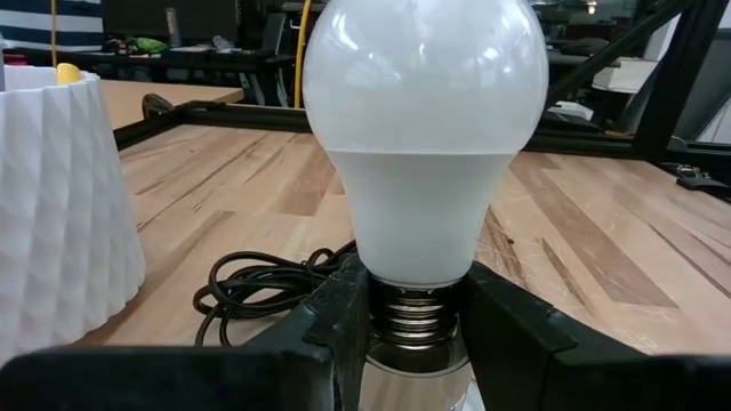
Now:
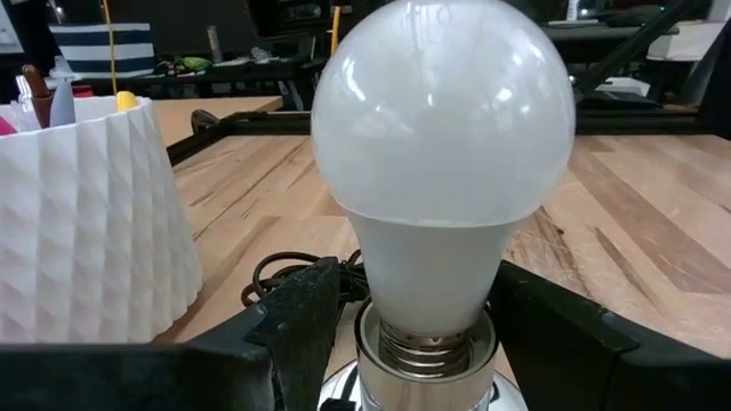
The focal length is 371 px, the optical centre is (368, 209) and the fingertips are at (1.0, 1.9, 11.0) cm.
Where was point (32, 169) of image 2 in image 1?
out of view
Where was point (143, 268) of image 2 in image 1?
[77, 259]
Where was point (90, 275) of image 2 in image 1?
[12, 265]
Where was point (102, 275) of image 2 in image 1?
[26, 265]
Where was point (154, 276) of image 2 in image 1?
[89, 268]
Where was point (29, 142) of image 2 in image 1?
out of view
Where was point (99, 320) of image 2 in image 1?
[20, 315]
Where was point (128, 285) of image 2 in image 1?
[57, 278]
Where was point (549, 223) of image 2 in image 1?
[501, 232]
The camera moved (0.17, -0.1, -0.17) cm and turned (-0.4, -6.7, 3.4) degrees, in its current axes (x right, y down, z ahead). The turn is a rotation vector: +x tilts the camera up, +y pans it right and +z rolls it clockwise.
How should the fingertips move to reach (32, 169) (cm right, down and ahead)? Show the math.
In image 1: out of view, so can't triangulate
Depth by eye ≈ 14.3 cm
Right of the camera ≈ -13.2 cm
Down from the camera ≈ -1.6 cm
Offset = (right, down, depth) - fingertips = (-13.2, -1.6, 14.3) - (1.0, 1.9, 11.0) = (-14.2, -3.5, 3.3) cm
Between the fingers? no
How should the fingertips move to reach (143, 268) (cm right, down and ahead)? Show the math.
In image 1: (77, 259)
Lens distortion: small
Without the rotation = (77, 259) rotated by (0.4, 6.7, -3.4) degrees = (145, 267)
Parallax in x = 145 - 143 = 2 px, too small to triangulate
Depth by eye ≈ 18.5 cm
Right of the camera ≈ -11.4 cm
Down from the camera ≈ 3.0 cm
Offset = (right, down, depth) - fingertips = (-11.4, 3.0, 18.5) - (1.0, 1.9, 11.0) = (-12.4, 1.1, 7.5) cm
Between the fingers? no
